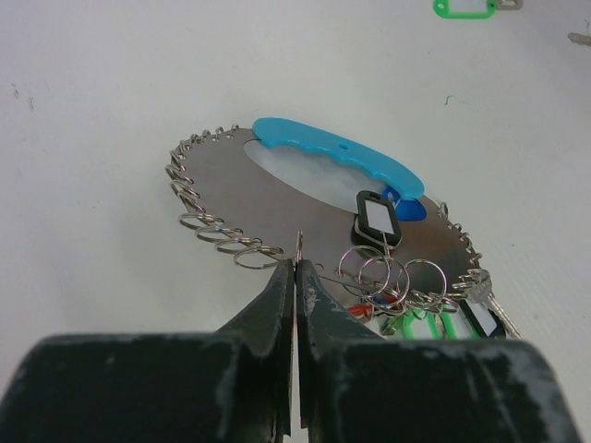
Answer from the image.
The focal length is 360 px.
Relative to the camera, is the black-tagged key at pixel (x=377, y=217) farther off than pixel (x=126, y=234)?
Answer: No.
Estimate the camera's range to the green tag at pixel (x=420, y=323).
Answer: Approximately 216 mm.
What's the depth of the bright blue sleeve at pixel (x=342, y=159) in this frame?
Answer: It's about 226 mm away.
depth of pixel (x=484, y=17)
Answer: About 276 mm.
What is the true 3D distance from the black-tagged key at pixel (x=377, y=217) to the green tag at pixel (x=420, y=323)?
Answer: I get 75 mm.
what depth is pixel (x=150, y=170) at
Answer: It's 237 mm away.
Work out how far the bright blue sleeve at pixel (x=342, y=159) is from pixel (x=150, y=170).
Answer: Close to 126 mm.
